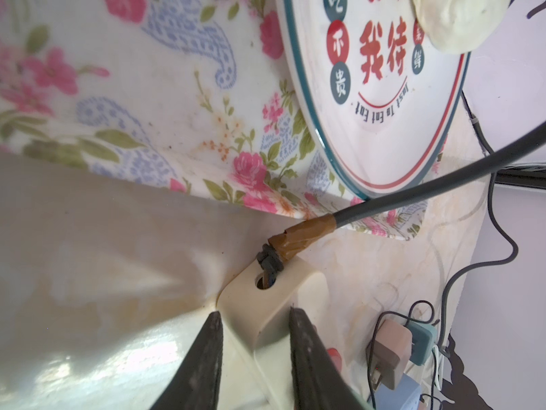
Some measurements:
To center the power strip at pixel column 295, row 281 on the tool axis, the gripper moves 2 cm to the right and 1 cm up.
Measured along the approach axis, the fingertips are short of the power strip at pixel column 295, row 281 by 1 cm.
